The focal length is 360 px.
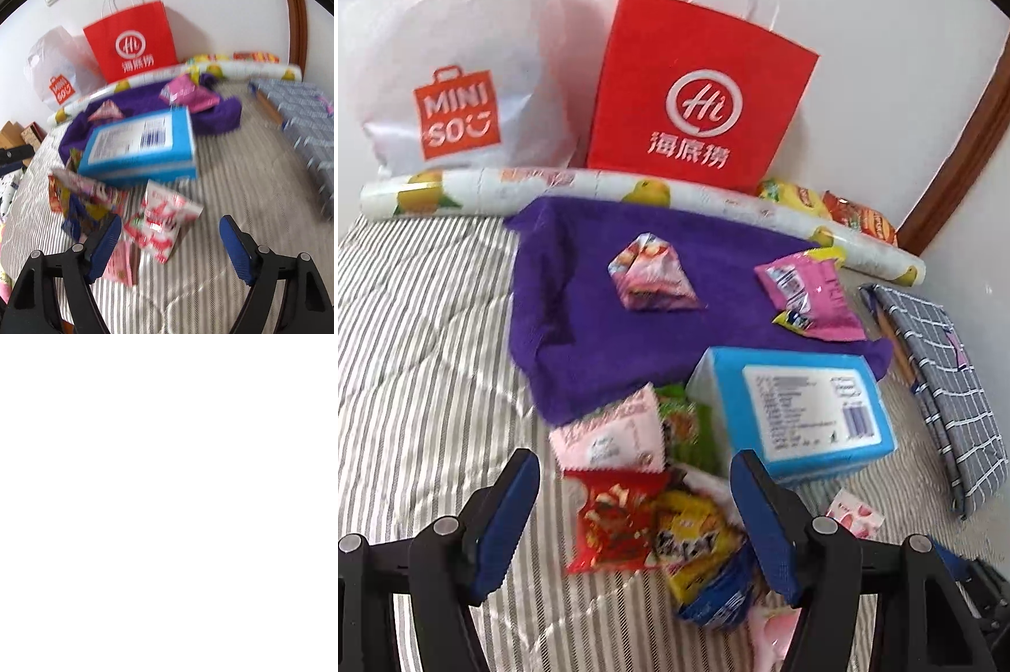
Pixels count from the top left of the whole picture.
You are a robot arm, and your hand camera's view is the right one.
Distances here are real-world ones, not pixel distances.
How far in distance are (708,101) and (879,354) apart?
0.33m

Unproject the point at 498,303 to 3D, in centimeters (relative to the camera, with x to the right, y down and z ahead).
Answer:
(-14.7, -2.9, 27.2)

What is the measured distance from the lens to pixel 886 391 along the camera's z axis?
36.2cm

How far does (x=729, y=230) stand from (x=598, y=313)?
202mm

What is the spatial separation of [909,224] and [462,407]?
871mm

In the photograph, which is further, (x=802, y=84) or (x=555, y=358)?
(x=802, y=84)

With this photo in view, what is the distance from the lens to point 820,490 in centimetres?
25.1

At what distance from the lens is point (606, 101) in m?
0.32

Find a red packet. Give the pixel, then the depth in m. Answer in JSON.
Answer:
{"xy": [615, 531], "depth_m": 0.156}

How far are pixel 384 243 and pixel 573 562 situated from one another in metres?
0.36

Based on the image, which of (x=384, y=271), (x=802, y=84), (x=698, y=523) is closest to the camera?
(x=698, y=523)

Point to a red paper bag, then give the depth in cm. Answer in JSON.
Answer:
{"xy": [696, 88], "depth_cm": 31.7}

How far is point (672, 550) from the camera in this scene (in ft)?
0.53

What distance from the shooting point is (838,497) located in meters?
0.23

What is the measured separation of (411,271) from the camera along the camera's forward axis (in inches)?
10.37

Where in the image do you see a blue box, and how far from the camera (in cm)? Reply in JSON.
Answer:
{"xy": [799, 408], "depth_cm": 21.9}

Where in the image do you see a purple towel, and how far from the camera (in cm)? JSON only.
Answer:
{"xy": [583, 304], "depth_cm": 29.1}

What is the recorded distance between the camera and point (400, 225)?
0.29m

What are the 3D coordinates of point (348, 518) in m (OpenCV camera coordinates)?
(-0.201, 0.111, 0.126)

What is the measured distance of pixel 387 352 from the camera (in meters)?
0.21

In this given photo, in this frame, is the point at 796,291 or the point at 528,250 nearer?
the point at 528,250

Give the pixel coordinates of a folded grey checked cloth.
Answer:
(940, 380)

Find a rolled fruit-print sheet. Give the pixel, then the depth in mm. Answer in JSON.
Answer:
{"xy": [618, 192], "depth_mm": 350}
